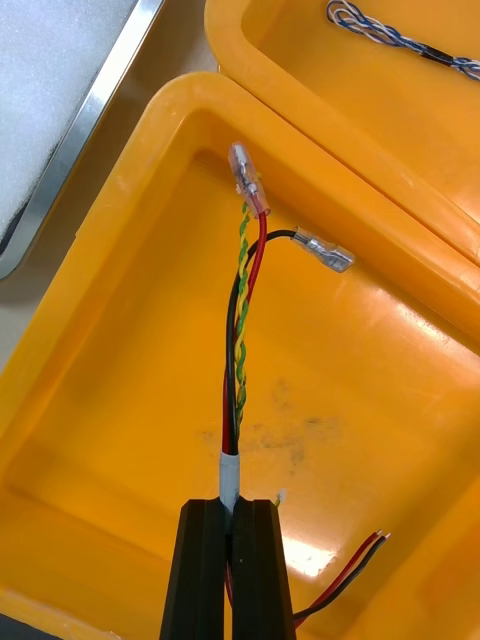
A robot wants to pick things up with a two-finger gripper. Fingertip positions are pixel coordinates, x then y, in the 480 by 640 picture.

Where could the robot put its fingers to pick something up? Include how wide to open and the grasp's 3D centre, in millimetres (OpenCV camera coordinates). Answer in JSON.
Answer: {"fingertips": [[296, 281], [321, 217]], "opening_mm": 32, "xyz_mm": [37, -33, 188]}

